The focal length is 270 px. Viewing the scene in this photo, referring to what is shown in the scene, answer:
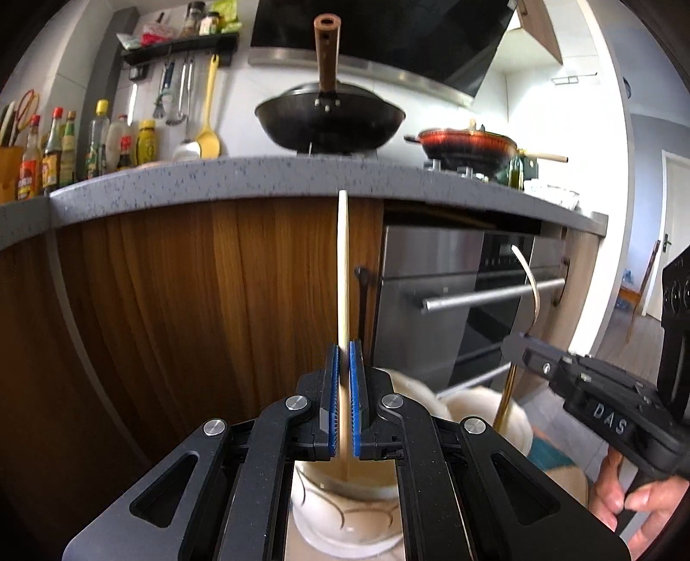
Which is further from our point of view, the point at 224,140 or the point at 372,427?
the point at 224,140

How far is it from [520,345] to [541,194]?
2.649ft

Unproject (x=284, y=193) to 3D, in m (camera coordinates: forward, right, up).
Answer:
(0.264, -0.064, 0.097)

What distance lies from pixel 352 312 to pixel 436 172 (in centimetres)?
22.5

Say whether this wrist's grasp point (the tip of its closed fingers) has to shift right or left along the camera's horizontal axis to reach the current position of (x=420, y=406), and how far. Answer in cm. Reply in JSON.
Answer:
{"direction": "right", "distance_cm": 2.4}

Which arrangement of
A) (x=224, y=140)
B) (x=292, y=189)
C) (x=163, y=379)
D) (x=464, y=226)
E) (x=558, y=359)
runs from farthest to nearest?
(x=224, y=140) > (x=464, y=226) > (x=163, y=379) > (x=292, y=189) > (x=558, y=359)

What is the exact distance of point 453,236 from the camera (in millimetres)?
397

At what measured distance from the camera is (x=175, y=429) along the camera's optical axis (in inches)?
13.59

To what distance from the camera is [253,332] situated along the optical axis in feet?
1.107

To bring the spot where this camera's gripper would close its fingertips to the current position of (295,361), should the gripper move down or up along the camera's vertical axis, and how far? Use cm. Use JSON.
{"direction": "down", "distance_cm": 7.8}

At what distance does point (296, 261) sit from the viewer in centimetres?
32.4

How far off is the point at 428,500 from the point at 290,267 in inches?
11.96

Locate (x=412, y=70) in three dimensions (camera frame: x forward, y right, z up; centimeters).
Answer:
(71.8, 24.8, 79.0)

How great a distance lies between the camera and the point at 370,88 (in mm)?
772

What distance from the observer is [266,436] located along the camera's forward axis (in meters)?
0.063

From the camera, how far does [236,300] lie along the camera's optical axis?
1.032 ft

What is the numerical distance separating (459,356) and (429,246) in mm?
273

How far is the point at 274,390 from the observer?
15.04 inches

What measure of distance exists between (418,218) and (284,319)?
25.2 cm

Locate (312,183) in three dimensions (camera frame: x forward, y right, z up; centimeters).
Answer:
(27.0, -3.6, 11.0)

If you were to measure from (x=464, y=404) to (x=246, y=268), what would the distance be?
272 millimetres

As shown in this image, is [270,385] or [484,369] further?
[484,369]

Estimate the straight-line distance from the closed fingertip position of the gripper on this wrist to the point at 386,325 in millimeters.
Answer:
288

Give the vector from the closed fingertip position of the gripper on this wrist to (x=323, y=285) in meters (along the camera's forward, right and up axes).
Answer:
(0.217, -0.028, 0.035)

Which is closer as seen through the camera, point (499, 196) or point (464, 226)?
point (499, 196)

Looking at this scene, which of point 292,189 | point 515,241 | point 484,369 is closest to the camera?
point 292,189

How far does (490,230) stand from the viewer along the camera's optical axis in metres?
0.434
